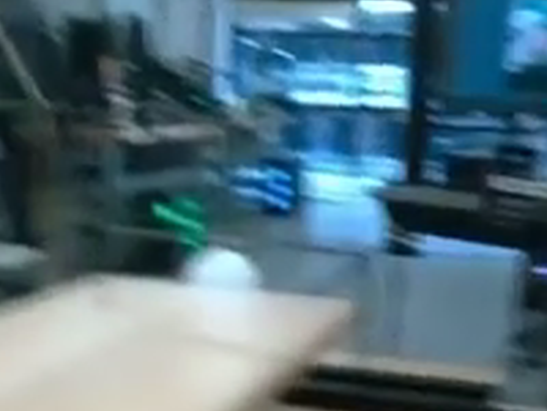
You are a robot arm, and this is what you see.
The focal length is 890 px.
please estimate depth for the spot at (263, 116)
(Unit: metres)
It's roughly 4.708 metres from the lens.
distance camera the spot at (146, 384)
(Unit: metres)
The spot at (146, 384) sits about 0.432 metres away.
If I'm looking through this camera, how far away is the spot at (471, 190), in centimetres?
131.4 centimetres from the camera.
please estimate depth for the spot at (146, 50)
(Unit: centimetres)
473.9 centimetres, roughly.
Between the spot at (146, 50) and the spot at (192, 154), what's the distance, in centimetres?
Around 57.1 centimetres.
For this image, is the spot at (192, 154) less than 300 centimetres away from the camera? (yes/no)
no
